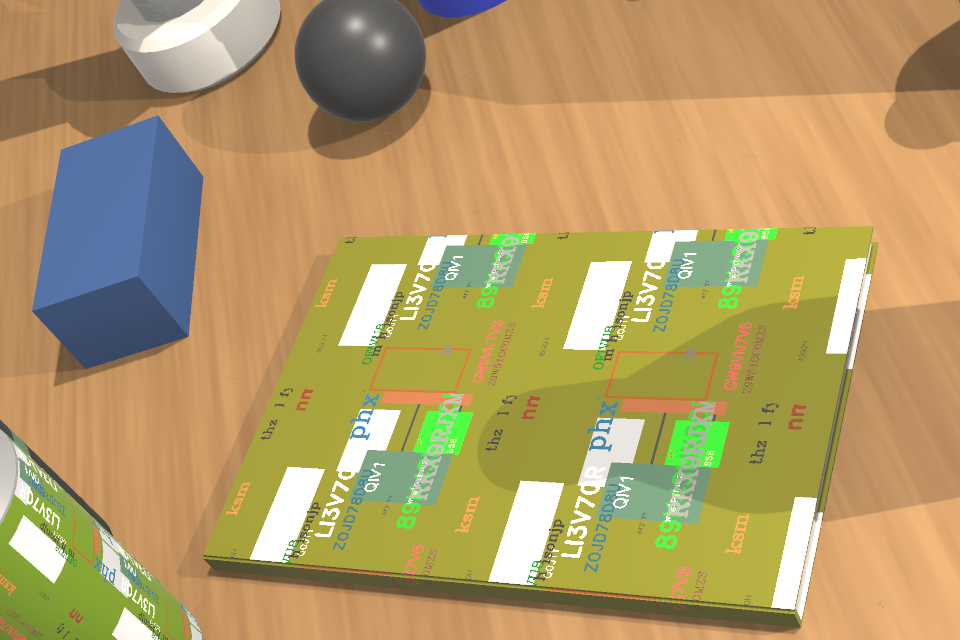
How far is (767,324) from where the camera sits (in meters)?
0.546

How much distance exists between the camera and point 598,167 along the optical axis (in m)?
0.639

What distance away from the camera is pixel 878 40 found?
62.4cm

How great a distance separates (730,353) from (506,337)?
0.285 ft

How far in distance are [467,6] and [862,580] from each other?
35.1 centimetres

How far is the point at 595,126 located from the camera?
25.79 inches

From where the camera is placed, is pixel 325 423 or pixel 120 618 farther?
pixel 325 423

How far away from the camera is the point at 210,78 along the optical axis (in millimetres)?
768

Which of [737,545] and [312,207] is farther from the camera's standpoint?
[312,207]

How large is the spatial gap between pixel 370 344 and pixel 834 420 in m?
0.182

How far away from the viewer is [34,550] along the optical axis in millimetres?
480

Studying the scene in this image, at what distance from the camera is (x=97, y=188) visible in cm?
68.9

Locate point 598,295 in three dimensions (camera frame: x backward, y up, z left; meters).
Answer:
(-0.584, 0.009, -0.043)

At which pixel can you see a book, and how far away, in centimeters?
(562, 419), 55.4 centimeters

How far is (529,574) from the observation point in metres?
0.520

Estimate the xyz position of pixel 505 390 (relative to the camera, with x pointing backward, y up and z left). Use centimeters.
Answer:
(-57.2, -2.5, -0.9)

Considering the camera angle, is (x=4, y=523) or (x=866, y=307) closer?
(x=4, y=523)

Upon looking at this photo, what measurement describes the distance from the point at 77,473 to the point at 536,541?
21.4 cm
